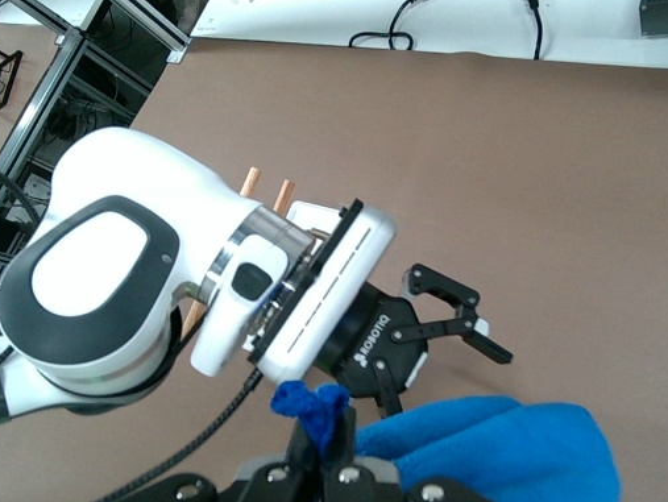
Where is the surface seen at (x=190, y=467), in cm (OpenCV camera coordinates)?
(-21.5, 32.4, 77.4)

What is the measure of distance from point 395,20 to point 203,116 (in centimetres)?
45.2

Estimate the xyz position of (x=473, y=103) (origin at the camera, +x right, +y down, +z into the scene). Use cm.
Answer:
(19.9, -21.0, 71.4)

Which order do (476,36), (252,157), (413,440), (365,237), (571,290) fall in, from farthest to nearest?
(252,157) → (476,36) → (571,290) → (365,237) → (413,440)

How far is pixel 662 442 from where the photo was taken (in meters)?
0.460

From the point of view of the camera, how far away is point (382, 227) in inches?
13.71

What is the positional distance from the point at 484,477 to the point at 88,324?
0.239 meters

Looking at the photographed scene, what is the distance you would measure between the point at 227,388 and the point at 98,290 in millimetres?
509

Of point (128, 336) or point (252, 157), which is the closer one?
point (128, 336)

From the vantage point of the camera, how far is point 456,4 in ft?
2.617

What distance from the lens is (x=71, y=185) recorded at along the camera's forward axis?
0.353m

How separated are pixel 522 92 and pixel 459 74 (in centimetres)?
11.0

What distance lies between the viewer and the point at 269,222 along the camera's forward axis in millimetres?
357

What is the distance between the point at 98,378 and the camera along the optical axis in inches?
12.67

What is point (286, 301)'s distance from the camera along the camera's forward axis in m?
0.346

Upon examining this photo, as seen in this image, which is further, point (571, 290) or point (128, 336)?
point (571, 290)

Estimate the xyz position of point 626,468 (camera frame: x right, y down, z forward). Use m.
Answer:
(0.280, 0.209, 0.469)

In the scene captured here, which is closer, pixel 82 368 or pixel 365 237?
pixel 82 368

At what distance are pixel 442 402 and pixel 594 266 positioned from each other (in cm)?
43.1

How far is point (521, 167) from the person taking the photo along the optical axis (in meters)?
0.640

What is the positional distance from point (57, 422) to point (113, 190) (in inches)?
32.53

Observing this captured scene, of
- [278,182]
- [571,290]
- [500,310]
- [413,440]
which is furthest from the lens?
[278,182]

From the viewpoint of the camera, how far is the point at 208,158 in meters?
1.018
